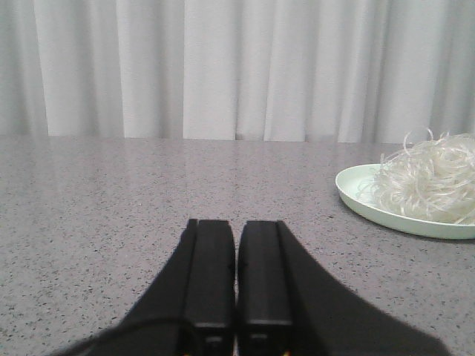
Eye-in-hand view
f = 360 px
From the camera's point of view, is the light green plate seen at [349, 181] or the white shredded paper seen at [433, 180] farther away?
light green plate
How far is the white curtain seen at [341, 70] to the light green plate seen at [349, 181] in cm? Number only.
30.7
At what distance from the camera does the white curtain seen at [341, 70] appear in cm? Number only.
69.6
